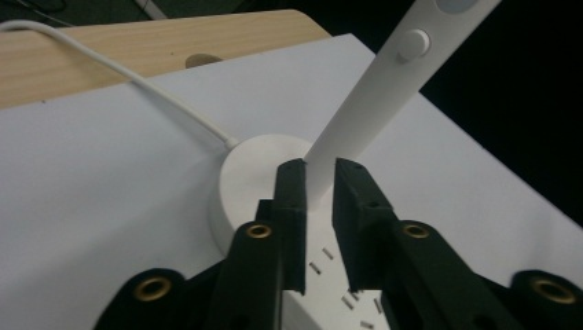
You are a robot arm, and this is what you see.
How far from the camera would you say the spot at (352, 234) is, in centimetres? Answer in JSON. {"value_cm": 8.2}
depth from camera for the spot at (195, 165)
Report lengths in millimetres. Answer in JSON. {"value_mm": 204}
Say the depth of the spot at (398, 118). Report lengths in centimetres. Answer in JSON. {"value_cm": 35.8}
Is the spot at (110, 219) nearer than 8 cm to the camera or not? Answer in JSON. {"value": false}
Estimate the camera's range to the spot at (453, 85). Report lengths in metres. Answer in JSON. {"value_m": 0.566}
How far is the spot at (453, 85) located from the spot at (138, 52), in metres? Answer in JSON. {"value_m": 0.537}
